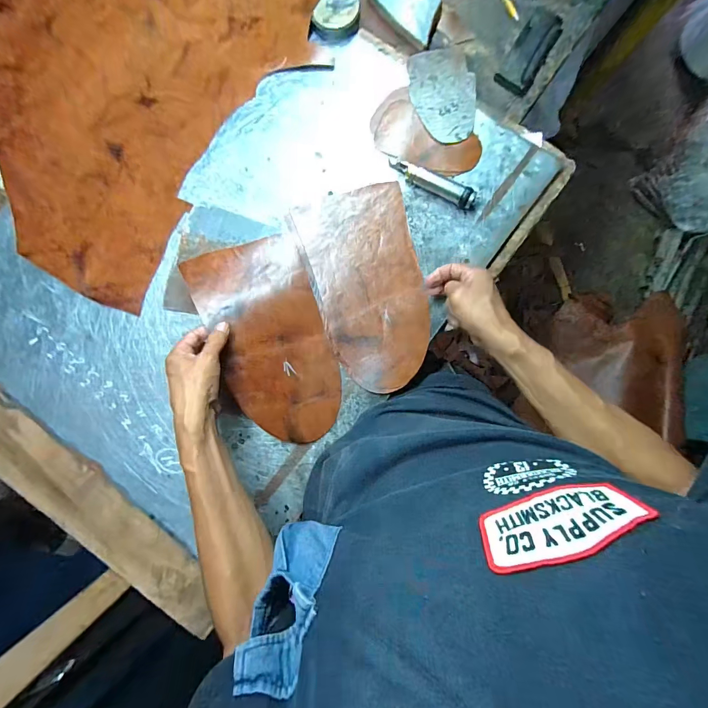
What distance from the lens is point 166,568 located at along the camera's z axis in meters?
0.482

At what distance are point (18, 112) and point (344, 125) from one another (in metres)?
0.492

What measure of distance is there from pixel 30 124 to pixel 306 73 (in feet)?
1.403

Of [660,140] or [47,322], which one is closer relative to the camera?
[47,322]

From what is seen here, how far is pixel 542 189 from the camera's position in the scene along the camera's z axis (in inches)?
20.63

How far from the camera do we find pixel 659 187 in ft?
4.332

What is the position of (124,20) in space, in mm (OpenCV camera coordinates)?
(-354, -513, 551)

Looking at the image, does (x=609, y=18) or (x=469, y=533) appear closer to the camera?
(x=469, y=533)

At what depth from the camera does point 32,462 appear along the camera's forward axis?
0.505 metres

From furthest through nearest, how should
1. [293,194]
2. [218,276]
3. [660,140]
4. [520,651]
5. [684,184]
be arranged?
[660,140]
[684,184]
[293,194]
[218,276]
[520,651]

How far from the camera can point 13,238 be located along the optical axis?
1.761 feet

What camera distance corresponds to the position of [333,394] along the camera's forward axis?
20.05 inches

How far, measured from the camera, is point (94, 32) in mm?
551

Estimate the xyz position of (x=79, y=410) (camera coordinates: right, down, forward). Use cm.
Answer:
(-38.9, 8.1, 50.6)

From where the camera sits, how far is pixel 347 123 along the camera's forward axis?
551mm

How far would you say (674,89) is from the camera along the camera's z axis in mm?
1664

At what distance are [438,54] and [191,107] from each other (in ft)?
1.289

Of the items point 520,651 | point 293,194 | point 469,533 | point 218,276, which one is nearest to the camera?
point 520,651

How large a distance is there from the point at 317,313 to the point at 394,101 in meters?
0.351

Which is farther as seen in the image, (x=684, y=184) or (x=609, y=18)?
(x=684, y=184)

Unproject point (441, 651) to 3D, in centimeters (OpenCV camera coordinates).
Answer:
(4.0, 13.6, 16.3)

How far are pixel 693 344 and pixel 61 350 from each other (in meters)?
2.028

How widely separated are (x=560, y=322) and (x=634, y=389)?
0.358 meters
